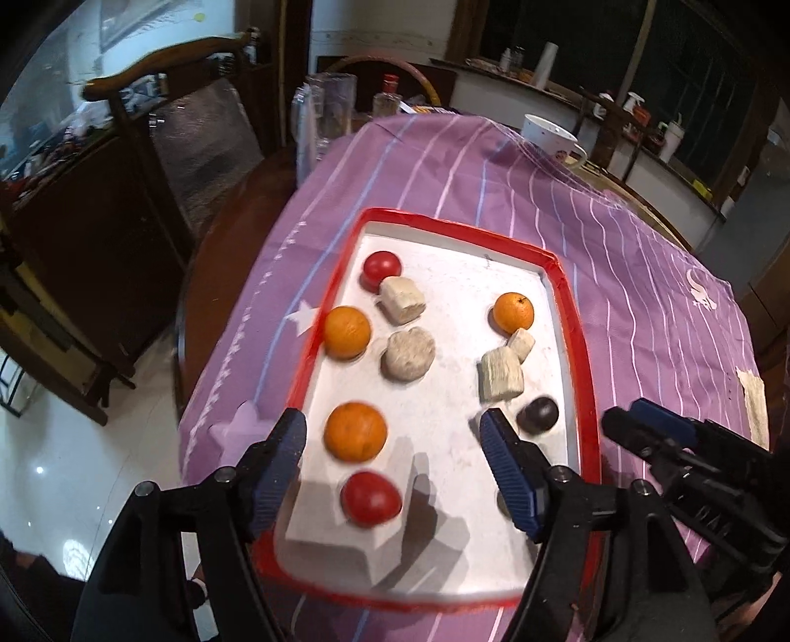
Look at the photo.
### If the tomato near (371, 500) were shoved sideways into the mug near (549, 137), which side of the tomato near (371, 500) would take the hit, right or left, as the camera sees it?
right

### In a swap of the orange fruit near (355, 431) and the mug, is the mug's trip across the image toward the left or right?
left

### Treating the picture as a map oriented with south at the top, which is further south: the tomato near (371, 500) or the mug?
the mug

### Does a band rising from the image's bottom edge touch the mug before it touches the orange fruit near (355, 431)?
no

